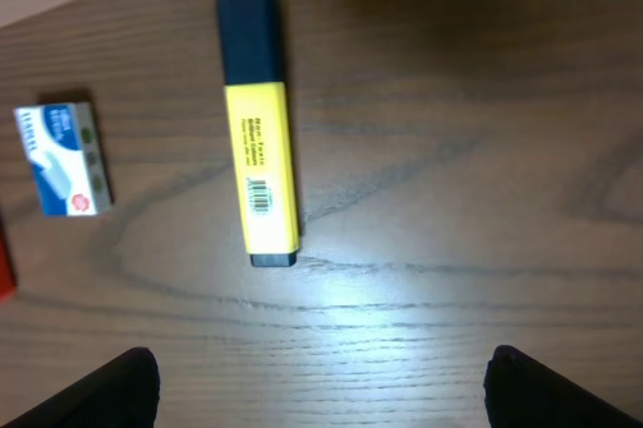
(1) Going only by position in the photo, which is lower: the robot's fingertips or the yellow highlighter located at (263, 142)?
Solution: In the photo, the robot's fingertips appear lower than the yellow highlighter located at (263, 142).
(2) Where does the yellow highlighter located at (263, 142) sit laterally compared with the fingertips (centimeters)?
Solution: Roughly 2.3 centimeters to the left for the yellow highlighter located at (263, 142).
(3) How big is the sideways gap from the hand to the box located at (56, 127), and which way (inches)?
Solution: 4.6 inches to the left.
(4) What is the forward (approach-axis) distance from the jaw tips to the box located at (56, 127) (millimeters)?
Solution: It's 113 millimeters.
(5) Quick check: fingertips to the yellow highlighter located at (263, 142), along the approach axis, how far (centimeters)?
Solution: About 10.1 centimeters, forward only.
